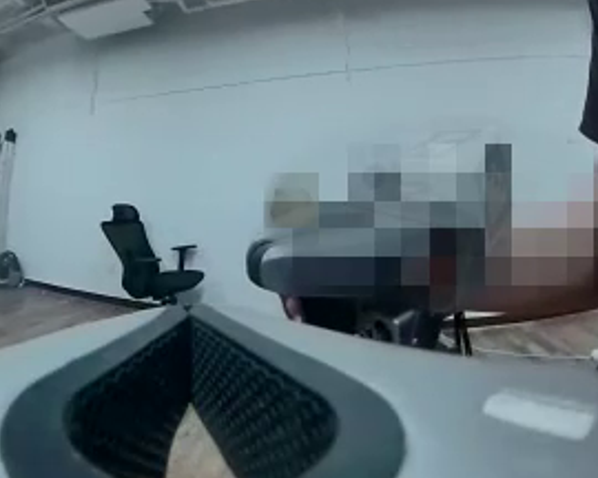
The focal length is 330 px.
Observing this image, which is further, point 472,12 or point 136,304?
point 136,304

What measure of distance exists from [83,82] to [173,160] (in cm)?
153.8

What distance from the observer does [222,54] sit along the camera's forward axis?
275.0 cm

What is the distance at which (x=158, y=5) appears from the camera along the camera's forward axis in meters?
2.576

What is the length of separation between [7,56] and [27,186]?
2.017 metres

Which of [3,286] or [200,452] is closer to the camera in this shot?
[200,452]

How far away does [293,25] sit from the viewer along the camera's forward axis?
2678 mm

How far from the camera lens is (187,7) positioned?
231.1cm

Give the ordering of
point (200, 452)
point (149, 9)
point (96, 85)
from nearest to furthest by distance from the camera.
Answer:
point (200, 452) < point (149, 9) < point (96, 85)

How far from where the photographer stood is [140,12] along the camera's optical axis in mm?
2322

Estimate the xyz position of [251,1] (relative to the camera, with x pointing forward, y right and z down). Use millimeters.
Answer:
(2660, -320, -2224)

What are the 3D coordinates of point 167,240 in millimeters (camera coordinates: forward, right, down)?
(3017, -1205, 48)

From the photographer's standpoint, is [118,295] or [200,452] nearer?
[200,452]

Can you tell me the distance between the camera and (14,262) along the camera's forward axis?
3.097 m

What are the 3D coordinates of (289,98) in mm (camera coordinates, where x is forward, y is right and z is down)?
(2767, -40, -1192)

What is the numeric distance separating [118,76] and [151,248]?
6.169 feet

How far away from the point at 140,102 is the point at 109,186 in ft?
3.102

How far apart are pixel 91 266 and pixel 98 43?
2.562m

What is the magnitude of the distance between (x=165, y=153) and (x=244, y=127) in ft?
2.684

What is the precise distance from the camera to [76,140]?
2973 millimetres

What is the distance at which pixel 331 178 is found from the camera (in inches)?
111.39

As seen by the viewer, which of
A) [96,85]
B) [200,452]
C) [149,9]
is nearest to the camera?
[200,452]

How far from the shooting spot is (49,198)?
3.083 m
